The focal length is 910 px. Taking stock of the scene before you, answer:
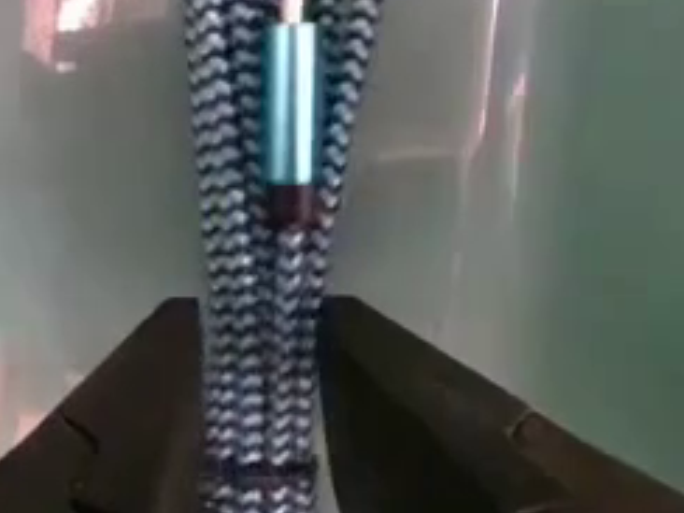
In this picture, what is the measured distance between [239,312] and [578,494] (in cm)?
4.3

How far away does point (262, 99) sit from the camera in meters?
0.096

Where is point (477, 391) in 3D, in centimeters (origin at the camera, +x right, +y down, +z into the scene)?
(1.1, 1.1, 8.3)

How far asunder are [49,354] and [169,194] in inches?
1.11

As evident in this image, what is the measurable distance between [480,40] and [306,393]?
57 millimetres

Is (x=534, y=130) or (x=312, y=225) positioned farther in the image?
(x=534, y=130)

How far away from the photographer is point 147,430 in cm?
7.2

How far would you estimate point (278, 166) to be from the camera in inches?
3.76

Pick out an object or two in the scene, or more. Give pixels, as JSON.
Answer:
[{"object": "teal-blue cable", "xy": [273, 138]}]

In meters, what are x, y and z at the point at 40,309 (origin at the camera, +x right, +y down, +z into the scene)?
(-0.042, 0.007, 0.123)

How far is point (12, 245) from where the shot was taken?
0.396 feet

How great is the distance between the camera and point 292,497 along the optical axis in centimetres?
10.2

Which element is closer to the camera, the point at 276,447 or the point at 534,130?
the point at 276,447

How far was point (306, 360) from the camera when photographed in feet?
0.331

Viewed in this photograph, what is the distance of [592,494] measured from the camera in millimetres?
67

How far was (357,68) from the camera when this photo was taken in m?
0.100

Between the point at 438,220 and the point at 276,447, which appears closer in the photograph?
the point at 276,447

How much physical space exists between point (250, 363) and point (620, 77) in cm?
6.1
